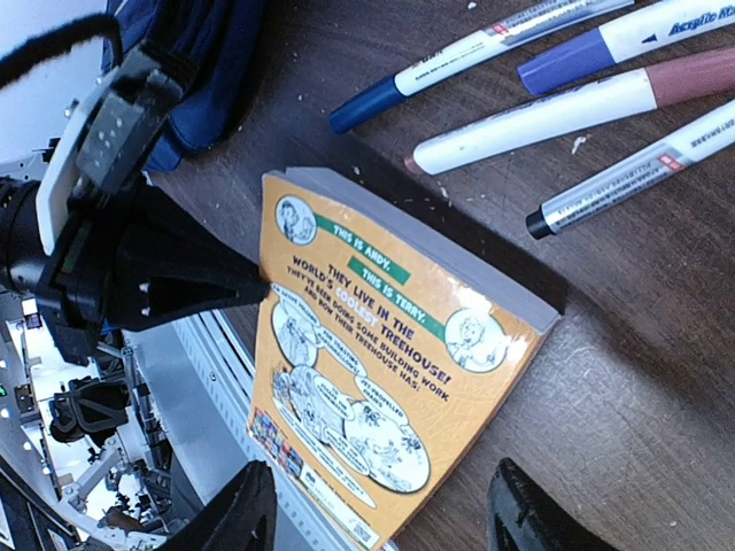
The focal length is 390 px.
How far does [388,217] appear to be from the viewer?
14.7 cm

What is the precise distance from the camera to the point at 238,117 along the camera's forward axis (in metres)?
0.247

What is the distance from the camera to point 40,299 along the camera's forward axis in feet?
0.367

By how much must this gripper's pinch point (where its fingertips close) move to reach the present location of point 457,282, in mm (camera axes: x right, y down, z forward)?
(25, -51, 31)

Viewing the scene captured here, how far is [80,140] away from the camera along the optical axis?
0.100 m

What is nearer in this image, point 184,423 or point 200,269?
point 200,269

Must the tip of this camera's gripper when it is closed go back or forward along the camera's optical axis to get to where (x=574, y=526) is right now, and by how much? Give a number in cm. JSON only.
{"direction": "back", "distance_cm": 3.6}

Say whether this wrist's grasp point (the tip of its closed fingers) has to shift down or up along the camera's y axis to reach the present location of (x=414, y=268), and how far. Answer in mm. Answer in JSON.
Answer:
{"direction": "up", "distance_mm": 56}

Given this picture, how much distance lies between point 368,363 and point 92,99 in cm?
14.3

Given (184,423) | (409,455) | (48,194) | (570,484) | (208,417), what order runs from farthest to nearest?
(184,423) → (208,417) → (409,455) → (570,484) → (48,194)

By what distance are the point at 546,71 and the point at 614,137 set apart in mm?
29

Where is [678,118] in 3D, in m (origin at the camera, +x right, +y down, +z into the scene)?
(0.089, -0.045, 0.084)

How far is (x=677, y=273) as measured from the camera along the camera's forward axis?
0.306 feet

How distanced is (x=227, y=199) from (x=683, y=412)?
0.297 metres

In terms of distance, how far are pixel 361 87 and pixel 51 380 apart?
4238 mm

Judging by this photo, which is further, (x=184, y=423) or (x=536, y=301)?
(x=184, y=423)

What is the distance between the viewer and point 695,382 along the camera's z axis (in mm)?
92

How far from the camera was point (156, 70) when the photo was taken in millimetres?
95

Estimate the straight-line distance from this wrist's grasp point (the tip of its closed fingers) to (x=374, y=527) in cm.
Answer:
13.0

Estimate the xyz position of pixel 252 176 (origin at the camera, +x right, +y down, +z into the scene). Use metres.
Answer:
(-0.080, -0.064, 0.245)

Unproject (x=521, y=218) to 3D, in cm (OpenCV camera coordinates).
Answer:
(5.2, -1.9, 12.8)

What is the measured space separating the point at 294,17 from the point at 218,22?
0.151ft

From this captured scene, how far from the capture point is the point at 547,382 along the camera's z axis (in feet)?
0.430

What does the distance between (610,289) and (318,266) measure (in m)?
0.115

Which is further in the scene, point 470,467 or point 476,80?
point 470,467

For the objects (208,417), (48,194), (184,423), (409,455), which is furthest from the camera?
(184,423)

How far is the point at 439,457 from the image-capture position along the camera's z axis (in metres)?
0.146
